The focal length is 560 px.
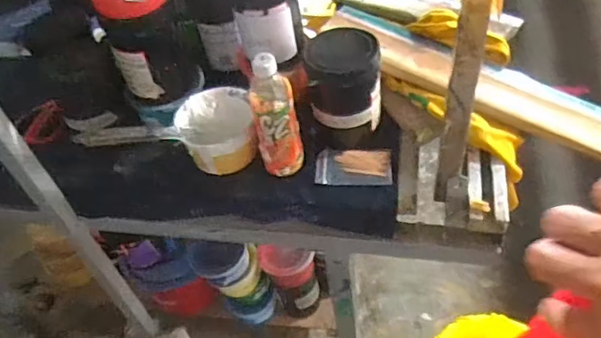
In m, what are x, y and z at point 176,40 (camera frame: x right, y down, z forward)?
(-0.191, -0.197, 0.864)

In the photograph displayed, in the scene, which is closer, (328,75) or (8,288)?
(328,75)

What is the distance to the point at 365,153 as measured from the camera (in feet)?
2.811

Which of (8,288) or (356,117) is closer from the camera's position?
(356,117)

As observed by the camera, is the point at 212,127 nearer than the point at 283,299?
Yes

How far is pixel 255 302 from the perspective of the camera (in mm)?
1339

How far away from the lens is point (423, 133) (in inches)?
33.47

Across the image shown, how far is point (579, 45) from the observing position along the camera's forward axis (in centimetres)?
206.9

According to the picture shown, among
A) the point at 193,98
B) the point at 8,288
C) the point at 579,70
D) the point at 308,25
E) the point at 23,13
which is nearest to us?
the point at 193,98

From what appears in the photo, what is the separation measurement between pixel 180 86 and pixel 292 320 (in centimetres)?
74.6

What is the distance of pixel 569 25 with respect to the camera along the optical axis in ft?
6.821

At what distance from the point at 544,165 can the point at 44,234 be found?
1.396m

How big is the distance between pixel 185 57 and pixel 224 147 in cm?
17.2

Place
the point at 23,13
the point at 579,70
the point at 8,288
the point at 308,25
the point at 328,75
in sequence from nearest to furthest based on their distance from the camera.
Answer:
1. the point at 328,75
2. the point at 308,25
3. the point at 23,13
4. the point at 8,288
5. the point at 579,70

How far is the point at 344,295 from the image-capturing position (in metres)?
0.950

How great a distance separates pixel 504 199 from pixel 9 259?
1.184m

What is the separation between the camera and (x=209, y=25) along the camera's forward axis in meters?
0.942

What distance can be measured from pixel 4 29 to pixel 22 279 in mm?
637

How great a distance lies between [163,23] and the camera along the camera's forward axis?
2.725ft

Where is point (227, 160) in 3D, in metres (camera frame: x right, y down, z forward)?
(-0.110, -0.014, 0.852)

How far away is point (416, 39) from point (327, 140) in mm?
217

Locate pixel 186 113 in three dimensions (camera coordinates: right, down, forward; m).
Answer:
(-0.178, -0.087, 0.880)

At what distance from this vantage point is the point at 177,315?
142.1 cm
